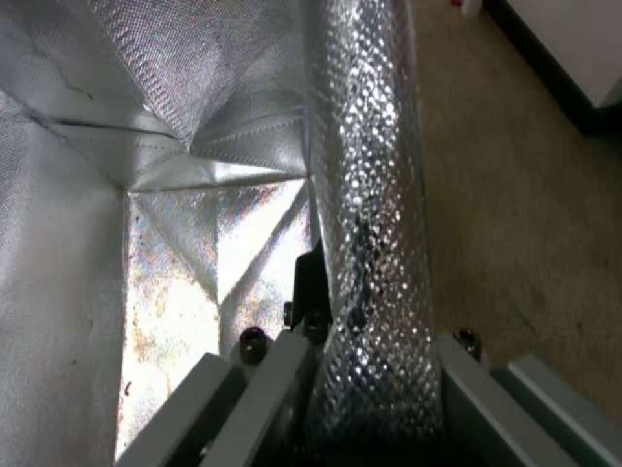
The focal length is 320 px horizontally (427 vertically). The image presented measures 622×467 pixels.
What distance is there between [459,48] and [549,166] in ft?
1.134

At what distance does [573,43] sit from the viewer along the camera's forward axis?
0.749 m

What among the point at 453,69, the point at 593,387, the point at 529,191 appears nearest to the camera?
the point at 593,387

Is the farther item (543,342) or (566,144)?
(566,144)

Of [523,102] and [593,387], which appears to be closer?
[593,387]

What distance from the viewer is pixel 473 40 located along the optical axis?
890mm

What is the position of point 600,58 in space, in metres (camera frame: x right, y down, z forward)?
(0.647, -0.298, 0.702)

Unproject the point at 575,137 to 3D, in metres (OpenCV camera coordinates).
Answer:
(0.621, -0.173, 0.736)

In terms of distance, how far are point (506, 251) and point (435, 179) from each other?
171 millimetres

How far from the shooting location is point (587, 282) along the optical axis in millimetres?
583

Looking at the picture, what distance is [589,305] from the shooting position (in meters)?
0.564

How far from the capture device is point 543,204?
65.7 cm

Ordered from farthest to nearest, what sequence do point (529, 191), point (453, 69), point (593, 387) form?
point (453, 69), point (529, 191), point (593, 387)

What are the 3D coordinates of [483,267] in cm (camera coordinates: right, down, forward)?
(32.1, 4.4, 58.6)

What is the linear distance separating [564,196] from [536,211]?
78 mm

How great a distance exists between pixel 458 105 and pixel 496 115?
9.1 centimetres

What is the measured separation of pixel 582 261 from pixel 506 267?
0.501 feet

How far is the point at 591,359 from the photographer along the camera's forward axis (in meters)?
0.522

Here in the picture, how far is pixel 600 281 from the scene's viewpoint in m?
0.585

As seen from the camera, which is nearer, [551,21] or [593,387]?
[593,387]

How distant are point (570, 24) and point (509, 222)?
43.5 centimetres

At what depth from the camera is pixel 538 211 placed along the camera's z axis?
2.127ft

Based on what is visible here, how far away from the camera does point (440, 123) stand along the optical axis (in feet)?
2.449
